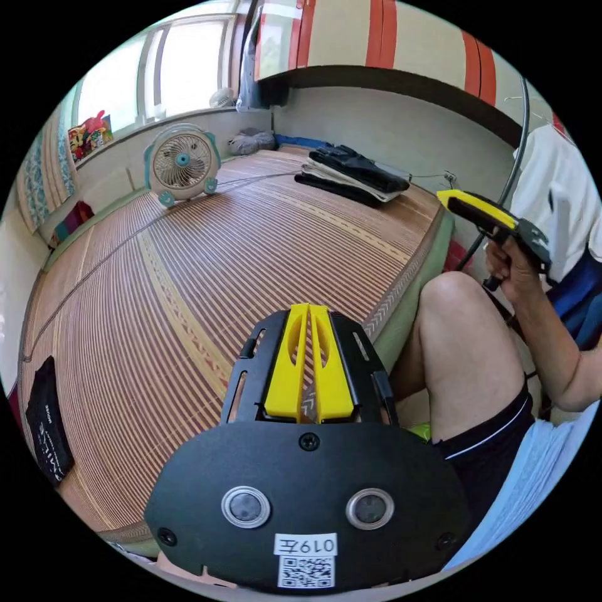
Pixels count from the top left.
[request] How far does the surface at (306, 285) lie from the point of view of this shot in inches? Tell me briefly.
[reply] Close to 15 inches.
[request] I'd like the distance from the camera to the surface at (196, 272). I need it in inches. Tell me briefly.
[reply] Maybe 14 inches.
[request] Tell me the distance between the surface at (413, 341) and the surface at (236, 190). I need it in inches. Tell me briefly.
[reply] Approximately 35 inches.
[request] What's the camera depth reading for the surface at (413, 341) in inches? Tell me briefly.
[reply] That's 16 inches.
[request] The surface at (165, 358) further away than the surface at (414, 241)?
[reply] no
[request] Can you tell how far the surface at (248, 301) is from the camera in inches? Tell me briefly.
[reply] I'd estimate 13 inches.
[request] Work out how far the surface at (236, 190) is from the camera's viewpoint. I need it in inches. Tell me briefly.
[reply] It's about 26 inches away.
